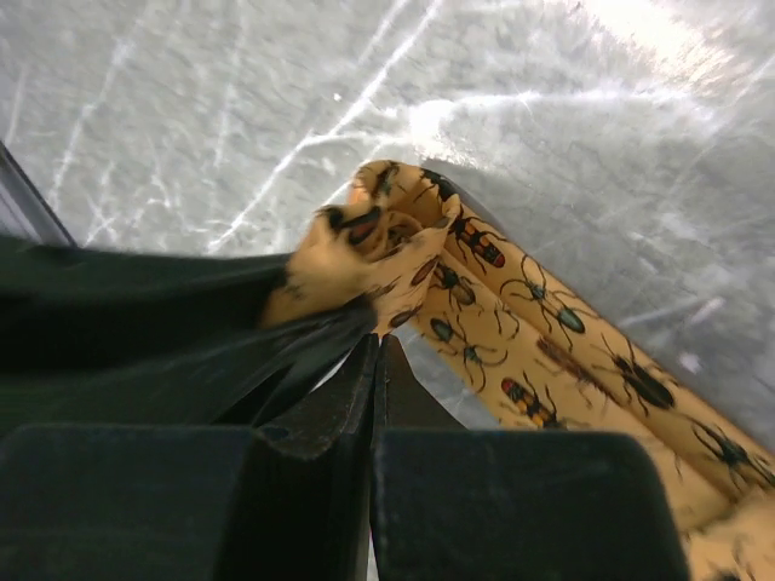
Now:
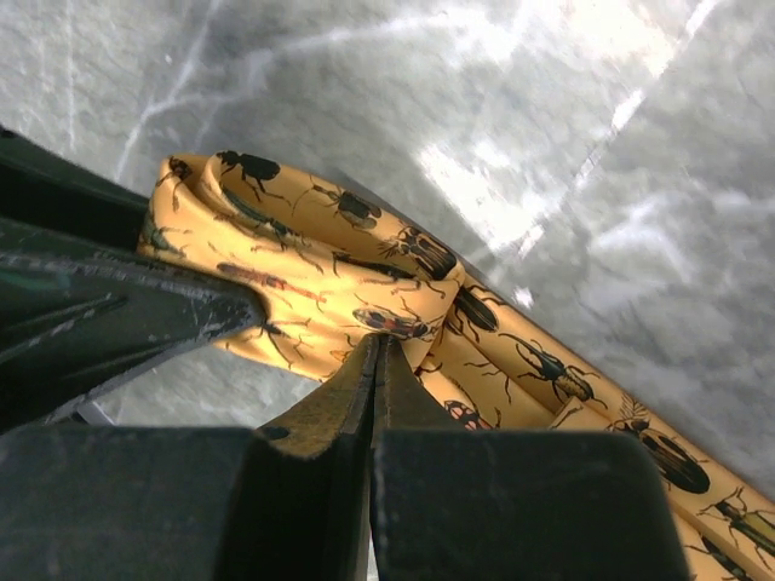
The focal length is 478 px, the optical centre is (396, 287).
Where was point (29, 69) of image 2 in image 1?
[186, 91]
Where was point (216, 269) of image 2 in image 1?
moved
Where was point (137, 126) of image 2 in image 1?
[291, 154]
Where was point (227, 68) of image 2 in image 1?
[399, 112]
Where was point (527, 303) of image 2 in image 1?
[692, 368]
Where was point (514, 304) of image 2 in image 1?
[680, 371]
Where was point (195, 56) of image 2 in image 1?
[366, 97]
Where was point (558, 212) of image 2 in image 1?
[744, 288]
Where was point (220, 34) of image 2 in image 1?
[398, 81]
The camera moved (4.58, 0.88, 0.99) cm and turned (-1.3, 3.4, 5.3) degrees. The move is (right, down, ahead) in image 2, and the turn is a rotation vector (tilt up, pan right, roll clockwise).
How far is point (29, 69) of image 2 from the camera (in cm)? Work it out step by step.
Same point in image 1: (186, 91)
Lens distortion: small
With the camera's turn undone = (186, 91) rotated by (1.3, -3.4, -5.3) degrees = (130, 95)
Disparity in x = 130 - 29 = 101 px
Pixels from centre = 130 - 396 = -266 px
Depth = (focal length * move right - pixels from centre * move ahead) / disparity = (478 * 4.58 - (-266) * 0.99) / 101 = (2189.24 - (-263.34)) / 101 = 2452.58 / 101 = 24.3 cm
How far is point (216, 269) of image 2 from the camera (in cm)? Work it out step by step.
Same point in image 1: it moved, so can't triangulate
Estimated depth ≈ 13.4 cm
